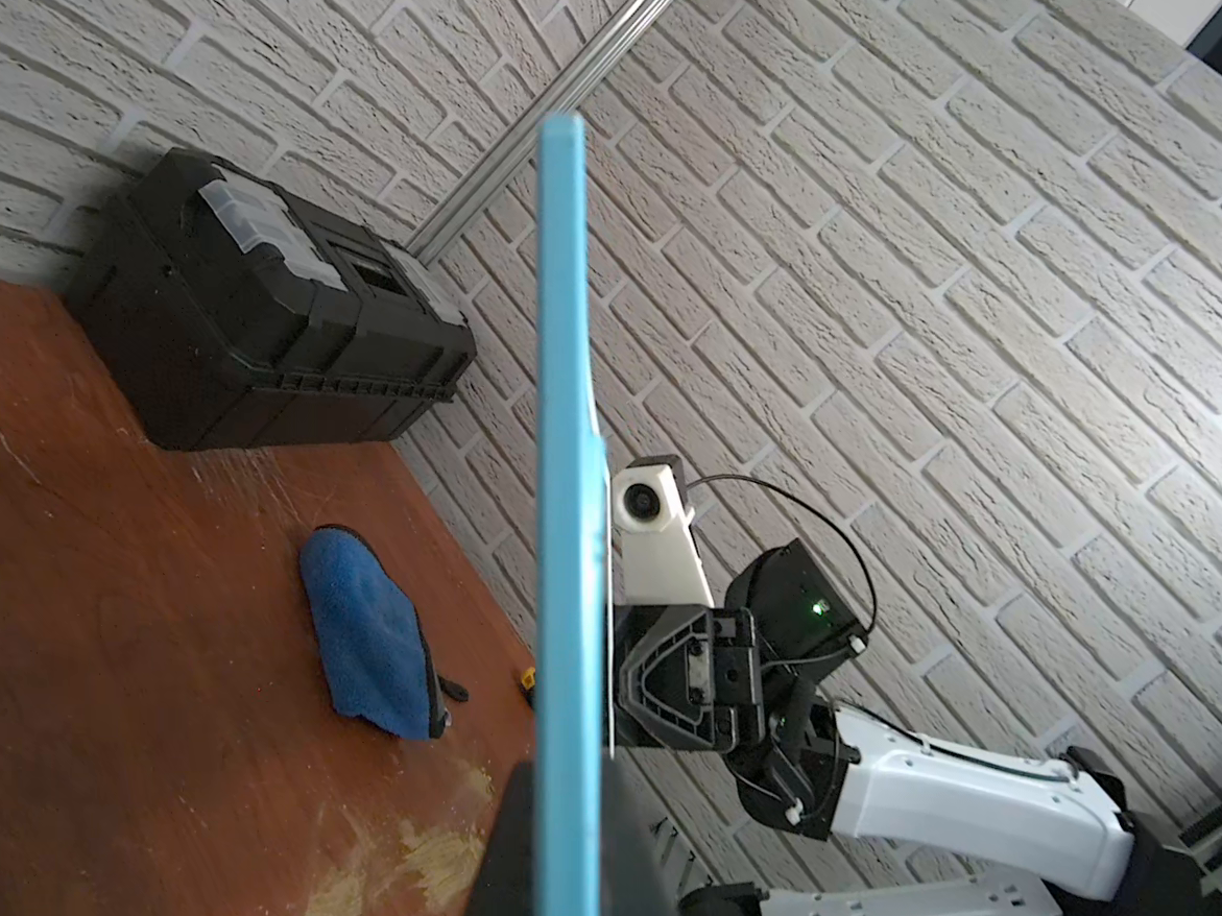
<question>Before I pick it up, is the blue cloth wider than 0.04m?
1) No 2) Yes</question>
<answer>2</answer>
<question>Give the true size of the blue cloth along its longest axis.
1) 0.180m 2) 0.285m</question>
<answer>1</answer>
